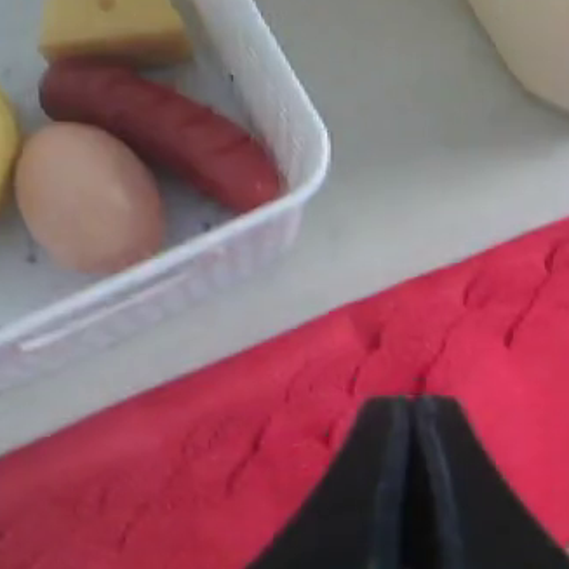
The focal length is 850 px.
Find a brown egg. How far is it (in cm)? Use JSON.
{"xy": [89, 199], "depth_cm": 27.3}
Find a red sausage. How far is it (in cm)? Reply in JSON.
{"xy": [171, 131], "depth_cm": 28.6}
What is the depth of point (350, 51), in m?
0.344
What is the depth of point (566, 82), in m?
0.312
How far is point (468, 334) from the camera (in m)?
0.307
